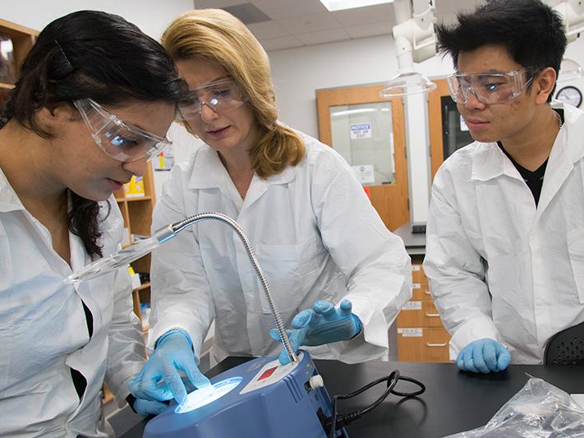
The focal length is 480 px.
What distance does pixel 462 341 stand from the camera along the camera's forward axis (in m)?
1.28

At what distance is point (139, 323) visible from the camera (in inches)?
54.8

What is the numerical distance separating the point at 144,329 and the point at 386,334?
8.50ft

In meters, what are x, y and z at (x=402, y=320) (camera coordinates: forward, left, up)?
(3.02, -0.69, -0.64)

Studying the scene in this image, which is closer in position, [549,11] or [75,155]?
[75,155]

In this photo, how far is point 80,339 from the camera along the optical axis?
1018mm

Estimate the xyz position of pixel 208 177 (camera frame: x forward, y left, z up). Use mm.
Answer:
(1455, 252, 124)

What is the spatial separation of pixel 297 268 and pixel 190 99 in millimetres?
545

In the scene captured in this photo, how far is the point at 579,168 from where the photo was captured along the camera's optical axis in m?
1.32

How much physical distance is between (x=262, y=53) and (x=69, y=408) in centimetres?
99

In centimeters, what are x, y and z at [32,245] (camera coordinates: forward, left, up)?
(98, 53, -5)

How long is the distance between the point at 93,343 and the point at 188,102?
0.60 metres

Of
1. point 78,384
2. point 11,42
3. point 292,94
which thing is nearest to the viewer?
point 78,384

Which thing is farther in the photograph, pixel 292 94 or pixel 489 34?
pixel 292 94

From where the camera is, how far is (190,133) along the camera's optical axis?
143cm

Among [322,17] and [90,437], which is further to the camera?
[322,17]

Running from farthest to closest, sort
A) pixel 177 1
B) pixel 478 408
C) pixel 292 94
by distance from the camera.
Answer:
pixel 292 94
pixel 177 1
pixel 478 408

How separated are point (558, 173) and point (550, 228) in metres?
0.15

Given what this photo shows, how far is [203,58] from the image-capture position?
122 cm

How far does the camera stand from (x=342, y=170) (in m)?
1.38

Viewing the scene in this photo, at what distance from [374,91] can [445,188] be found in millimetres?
4357

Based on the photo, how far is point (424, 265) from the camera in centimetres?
155

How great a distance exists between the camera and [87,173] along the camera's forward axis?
3.08ft
